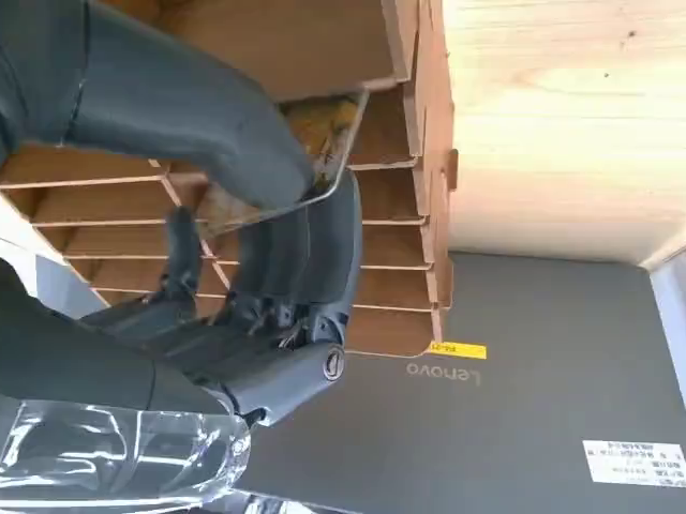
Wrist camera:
Q: Is distance camera to the point at [576, 382] smaller than 24 cm? Reply YES or NO.
A: NO.
Q: Is distance camera to the point at [478, 44] smaller than 50 cm? Reply YES or NO.
A: YES.
Q: Is distance camera to the point at [659, 117] smaller than 13 cm? Reply YES or NO.
A: NO.
Q: Is distance camera to the point at [245, 487] smaller than 45 cm? Reply YES or NO.
A: YES.
Q: Is distance camera to the point at [363, 471] smaller than 70 cm? Reply YES or NO.
A: YES.
Q: Is distance camera to the point at [187, 185] smaller than 40 cm? Reply YES or NO.
A: YES.
